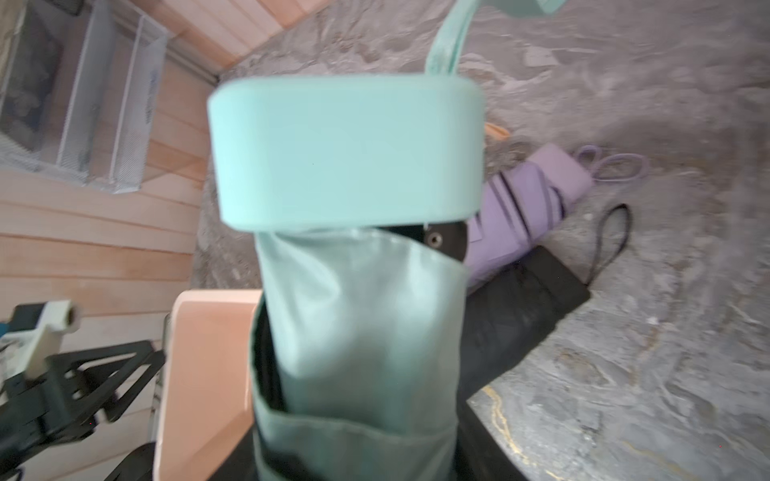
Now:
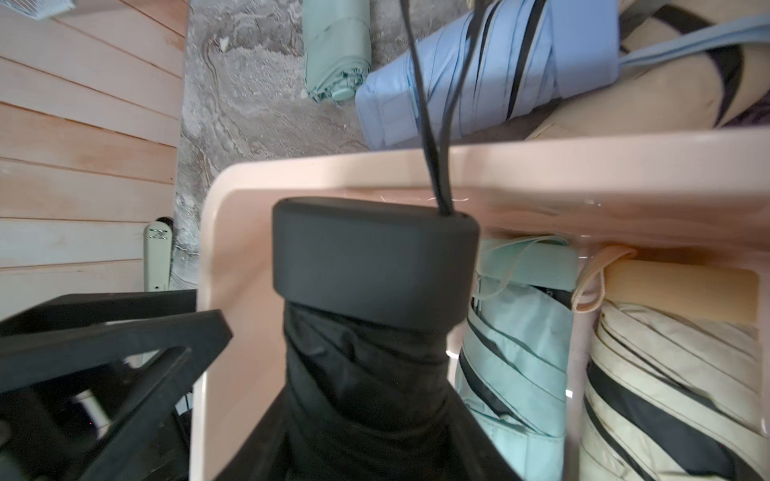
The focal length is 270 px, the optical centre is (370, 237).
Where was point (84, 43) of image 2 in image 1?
[140, 199]
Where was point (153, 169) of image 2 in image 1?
[175, 272]
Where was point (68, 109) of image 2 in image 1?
[125, 240]
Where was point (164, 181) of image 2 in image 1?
[182, 279]
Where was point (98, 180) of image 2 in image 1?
[137, 284]
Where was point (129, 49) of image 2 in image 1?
[167, 197]
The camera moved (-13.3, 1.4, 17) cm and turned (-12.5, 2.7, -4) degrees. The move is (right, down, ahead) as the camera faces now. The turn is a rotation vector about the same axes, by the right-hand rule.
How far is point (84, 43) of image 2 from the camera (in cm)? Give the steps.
Same point in image 1: (140, 199)
Lens distortion: small, but non-square pixels can throw off triangulation
Estimated depth: about 38.3 cm
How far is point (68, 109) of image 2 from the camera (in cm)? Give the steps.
Same point in image 1: (125, 240)
Lens distortion: small, but non-square pixels can throw off triangulation
Estimated depth: about 38.6 cm
